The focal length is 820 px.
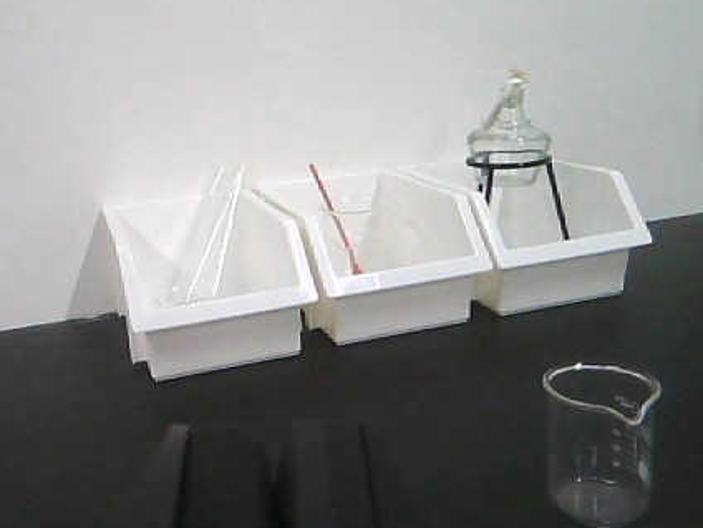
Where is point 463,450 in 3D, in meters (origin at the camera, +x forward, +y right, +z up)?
(0.537, 0.072, -0.121)

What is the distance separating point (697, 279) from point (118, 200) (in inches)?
22.86

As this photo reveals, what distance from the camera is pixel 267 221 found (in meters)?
0.75

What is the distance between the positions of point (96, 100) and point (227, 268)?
0.21 m

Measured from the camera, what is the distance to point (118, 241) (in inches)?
26.20

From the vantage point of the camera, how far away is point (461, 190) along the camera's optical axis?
2.548ft

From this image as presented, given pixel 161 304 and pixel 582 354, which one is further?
pixel 161 304

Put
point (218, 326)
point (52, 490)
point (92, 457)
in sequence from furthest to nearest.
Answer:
point (218, 326)
point (92, 457)
point (52, 490)

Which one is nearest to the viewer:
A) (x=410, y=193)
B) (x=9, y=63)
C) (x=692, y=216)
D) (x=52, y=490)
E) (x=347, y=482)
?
(x=347, y=482)

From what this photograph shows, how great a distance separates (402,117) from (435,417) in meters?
0.43

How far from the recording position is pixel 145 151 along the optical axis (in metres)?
0.82

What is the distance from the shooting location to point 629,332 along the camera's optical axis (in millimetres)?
716

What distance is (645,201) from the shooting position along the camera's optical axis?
3.499 ft

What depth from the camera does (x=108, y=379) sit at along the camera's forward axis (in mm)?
675

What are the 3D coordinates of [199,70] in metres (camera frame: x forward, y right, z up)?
(0.825, -0.154, 0.197)

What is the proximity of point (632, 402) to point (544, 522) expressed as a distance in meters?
0.08

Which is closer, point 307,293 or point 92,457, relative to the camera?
point 92,457

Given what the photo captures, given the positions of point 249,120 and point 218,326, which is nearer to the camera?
point 218,326

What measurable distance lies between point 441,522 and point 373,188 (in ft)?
1.67

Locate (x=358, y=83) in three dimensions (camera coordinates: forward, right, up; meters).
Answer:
(0.892, 0.008, 0.195)

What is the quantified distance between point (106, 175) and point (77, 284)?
4.69 inches

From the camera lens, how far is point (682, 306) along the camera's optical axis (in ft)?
2.54

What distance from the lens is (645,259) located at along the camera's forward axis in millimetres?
918
